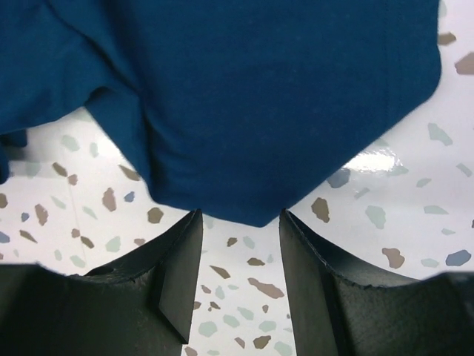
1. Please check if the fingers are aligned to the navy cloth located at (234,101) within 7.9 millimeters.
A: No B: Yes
A
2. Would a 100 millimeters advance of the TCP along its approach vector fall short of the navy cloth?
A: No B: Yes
A
